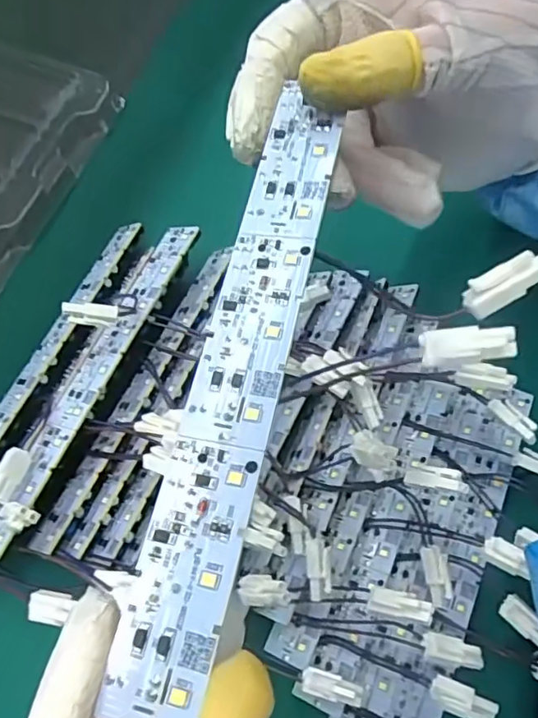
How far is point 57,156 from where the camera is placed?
1.183ft

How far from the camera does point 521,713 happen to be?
257mm

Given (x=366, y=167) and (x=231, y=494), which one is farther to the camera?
(x=366, y=167)

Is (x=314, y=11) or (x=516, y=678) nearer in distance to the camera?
(x=314, y=11)

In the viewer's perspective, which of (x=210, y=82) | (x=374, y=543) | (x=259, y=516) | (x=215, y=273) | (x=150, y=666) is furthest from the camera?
(x=210, y=82)

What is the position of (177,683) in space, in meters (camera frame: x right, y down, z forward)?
(-0.020, 0.069, 0.119)

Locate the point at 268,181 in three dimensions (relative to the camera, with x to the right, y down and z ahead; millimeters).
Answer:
(0, -55, 177)

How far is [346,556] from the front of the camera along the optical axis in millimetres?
268

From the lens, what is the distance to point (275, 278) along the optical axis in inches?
6.37

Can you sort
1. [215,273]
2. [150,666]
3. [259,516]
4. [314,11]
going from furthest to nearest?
1. [215,273]
2. [259,516]
3. [314,11]
4. [150,666]

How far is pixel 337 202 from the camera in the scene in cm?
19.5

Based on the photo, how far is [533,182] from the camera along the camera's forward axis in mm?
249

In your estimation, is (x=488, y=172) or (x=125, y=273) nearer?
(x=488, y=172)

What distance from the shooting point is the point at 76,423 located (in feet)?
0.880

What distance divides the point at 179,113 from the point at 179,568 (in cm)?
37.8

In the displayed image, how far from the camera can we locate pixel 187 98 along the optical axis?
1.448ft

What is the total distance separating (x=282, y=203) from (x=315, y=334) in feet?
0.497

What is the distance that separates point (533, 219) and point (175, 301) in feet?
0.629

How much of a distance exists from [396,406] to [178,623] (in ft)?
0.661

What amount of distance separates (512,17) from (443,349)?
0.376 feet

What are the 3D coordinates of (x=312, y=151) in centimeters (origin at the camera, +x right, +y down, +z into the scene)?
(1.4, -6.5, 18.0)

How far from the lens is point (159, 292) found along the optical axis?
0.988 ft

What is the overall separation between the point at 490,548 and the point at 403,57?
0.658ft
